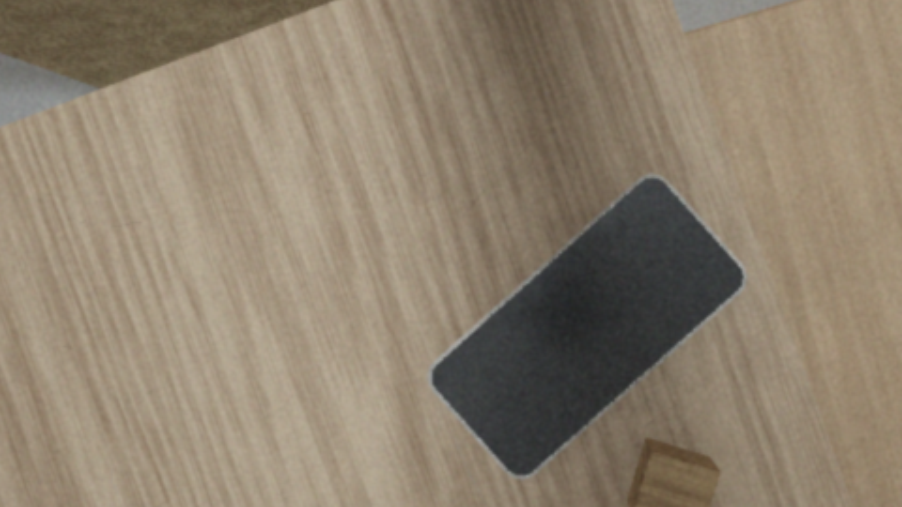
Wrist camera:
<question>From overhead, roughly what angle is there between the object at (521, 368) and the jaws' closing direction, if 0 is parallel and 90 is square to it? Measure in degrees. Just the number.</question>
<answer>43</answer>
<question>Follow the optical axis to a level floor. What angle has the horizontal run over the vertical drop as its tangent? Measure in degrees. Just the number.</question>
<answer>7</answer>
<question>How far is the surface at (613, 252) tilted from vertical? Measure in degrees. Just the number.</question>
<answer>90</answer>
